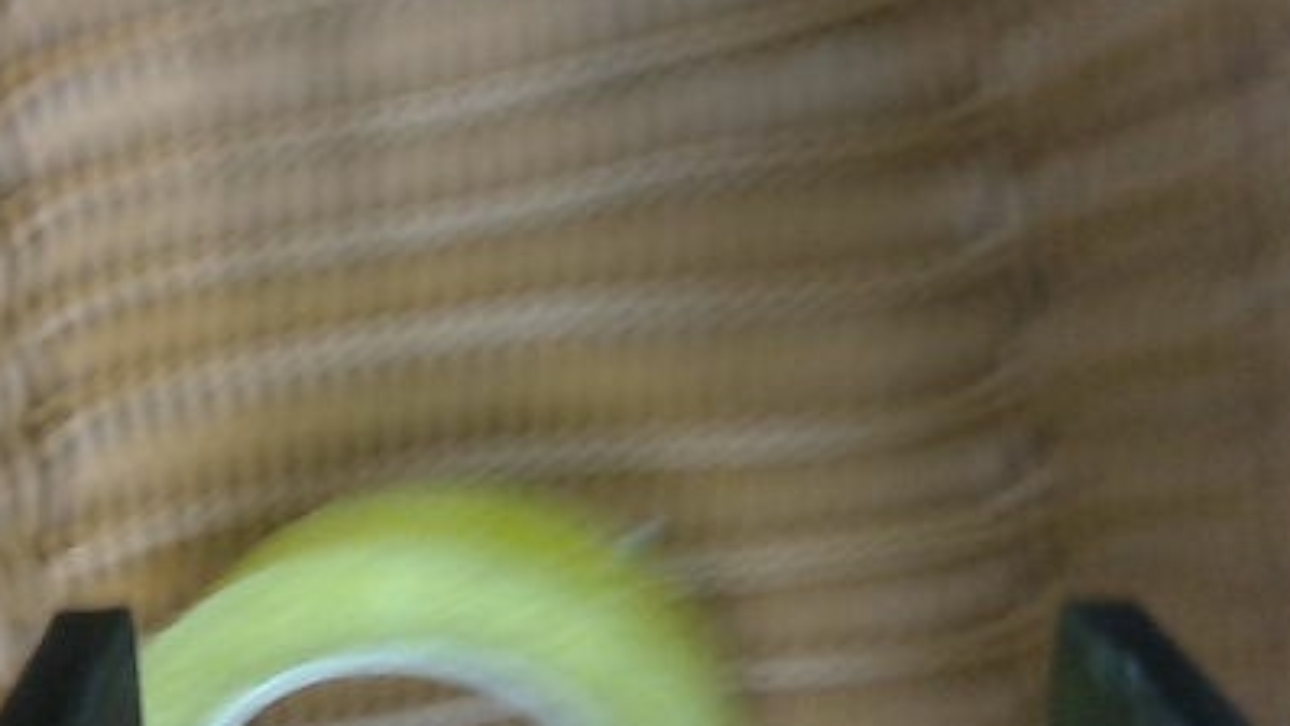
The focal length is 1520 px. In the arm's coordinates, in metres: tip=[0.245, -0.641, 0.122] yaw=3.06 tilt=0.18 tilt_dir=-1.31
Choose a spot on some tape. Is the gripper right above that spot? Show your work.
Tape: at (497, 591)
Spot straight below the gripper: (602, 479)
Error right in the picture ≈ -0.015 m
Error up in the picture ≈ -0.010 m
Picture right, in the arm's axes = (cos(yaw), sin(yaw)) = (cos(3.06), sin(3.06)) = (-0.997, 0.082)
Picture up, in the arm's axes = (-sin(yaw), cos(yaw)) = (-0.082, -0.997)
Move = error right × picture right + error up × picture up = -0.015 × (-0.997, 0.082) + (-0.010) × (-0.082, -0.997) = (0.016, 0.009) m
New position = tip + move = (0.245, -0.641) + (0.016, 0.009) = (0.261, -0.632) m
Length of the move = √(0.016² + 0.009²) = 0.018 m
Lined up (within 0.02 m)? 0.018 < 0.02, so yes
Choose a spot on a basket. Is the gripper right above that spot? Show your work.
Basket: at (698, 21)
Spot straight below the gripper: (602, 479)
Error right in the picture ≈ 0.018 m
Error up in the picture ≈ 0.078 m
Picture right, in the arm's axes = (cos(yaw), sin(yaw)) = (cos(3.06), sin(3.06)) = (-0.997, 0.082)
Picture up, in the arm's axes = (-sin(yaw), cos(yaw)) = (-0.082, -0.997)
Move = error right × picture right + error up × picture up = 0.018 × (-0.997, 0.082) + 0.078 × (-0.082, -0.997) = (-0.024, -0.076) m
New position = tip + move = (0.245, -0.641) + (-0.024, -0.076) = (0.221, -0.717) m
Length of the move = √((-0.024)² + (-0.076)²) = 0.080 m
Lined up (within 0.02 m)? 0.080 ≥ 0.02, so no
